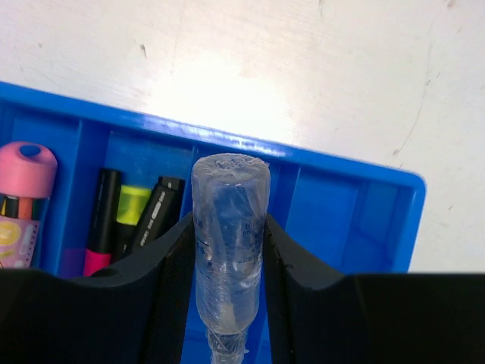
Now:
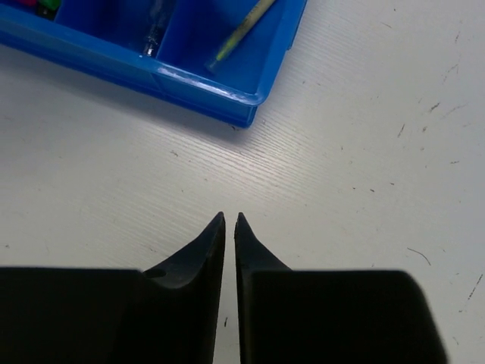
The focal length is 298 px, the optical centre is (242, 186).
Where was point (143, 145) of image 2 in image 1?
out of view
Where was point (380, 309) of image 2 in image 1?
on the gripper
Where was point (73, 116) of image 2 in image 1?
out of view
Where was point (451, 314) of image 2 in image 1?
out of view
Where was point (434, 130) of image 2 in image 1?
out of view
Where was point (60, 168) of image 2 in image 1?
out of view
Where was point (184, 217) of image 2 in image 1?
out of view
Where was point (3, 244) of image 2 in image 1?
out of view
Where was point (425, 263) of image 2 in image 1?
out of view
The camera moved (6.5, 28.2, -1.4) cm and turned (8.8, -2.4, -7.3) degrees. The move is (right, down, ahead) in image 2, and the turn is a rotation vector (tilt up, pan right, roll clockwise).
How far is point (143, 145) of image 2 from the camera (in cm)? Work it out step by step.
Match in image 1: out of view, so can't triangulate
Depth by eye ≈ 28.4 cm
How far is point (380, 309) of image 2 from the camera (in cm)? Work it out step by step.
Match in image 1: it moves with the camera, so can't triangulate
Depth by eye ≈ 3.1 cm
